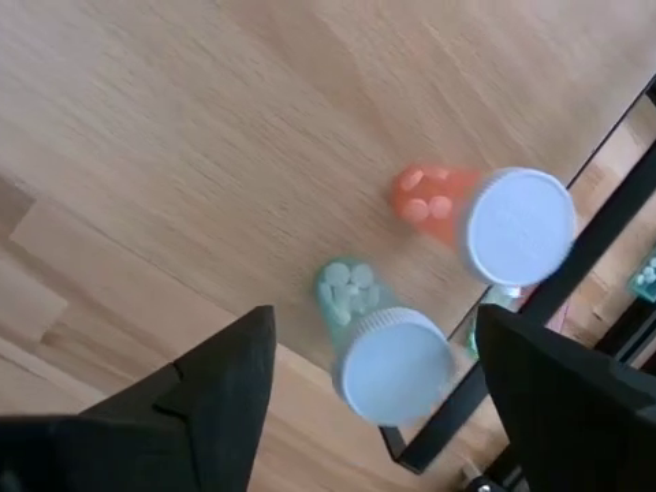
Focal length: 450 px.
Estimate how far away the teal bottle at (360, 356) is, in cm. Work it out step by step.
True size ≈ 2.3 cm
Edges: (335, 385), (406, 306)
Apparent size = sqrt((406 - 335)^2 + (385 - 306)^2) = 106 px
Depth = focal length * true size / apparent size = 450 * 2.3 / 106 = 9.8 cm
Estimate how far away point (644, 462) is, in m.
0.056
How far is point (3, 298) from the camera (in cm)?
27.0
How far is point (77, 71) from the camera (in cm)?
12.4
